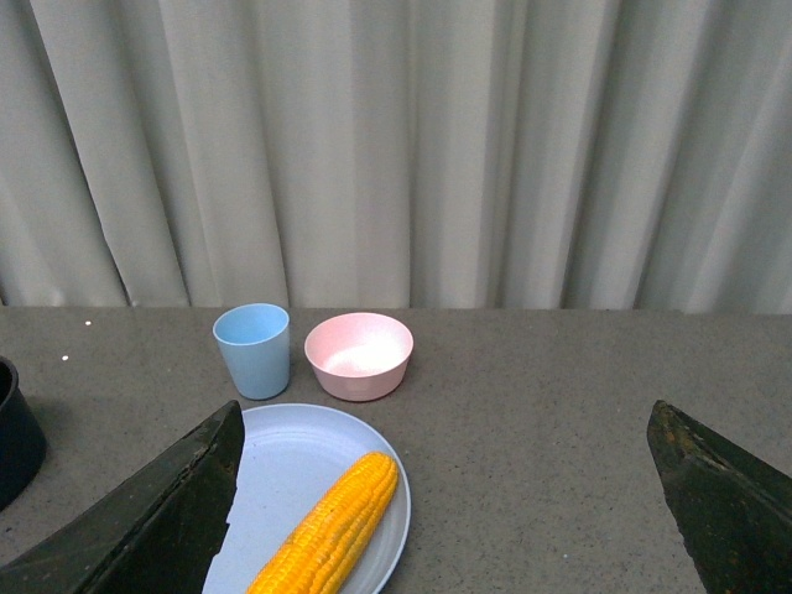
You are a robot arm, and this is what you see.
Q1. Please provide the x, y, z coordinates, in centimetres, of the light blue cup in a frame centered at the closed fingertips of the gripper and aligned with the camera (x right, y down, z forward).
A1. [-15.3, 3.2, 40.1]

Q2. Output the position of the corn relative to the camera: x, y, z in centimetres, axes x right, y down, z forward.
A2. [-5.5, 17.2, 32.2]

